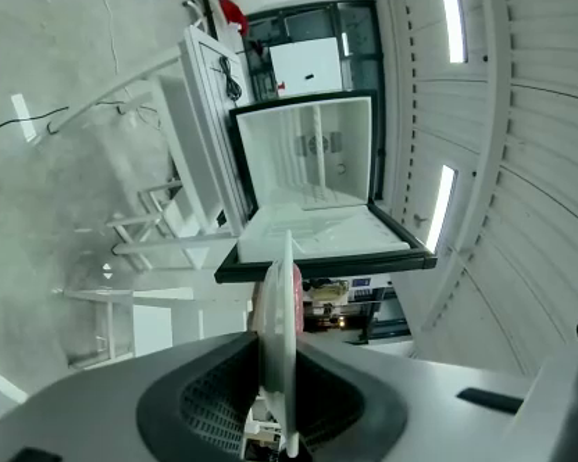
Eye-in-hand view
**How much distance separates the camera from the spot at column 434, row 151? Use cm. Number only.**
255.3

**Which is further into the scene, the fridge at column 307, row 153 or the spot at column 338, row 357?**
fridge at column 307, row 153

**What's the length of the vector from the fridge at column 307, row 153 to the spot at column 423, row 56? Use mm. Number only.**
2990

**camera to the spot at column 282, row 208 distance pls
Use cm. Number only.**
72.7

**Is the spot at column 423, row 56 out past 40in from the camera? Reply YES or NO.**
YES.

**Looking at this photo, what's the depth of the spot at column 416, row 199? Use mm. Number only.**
3300

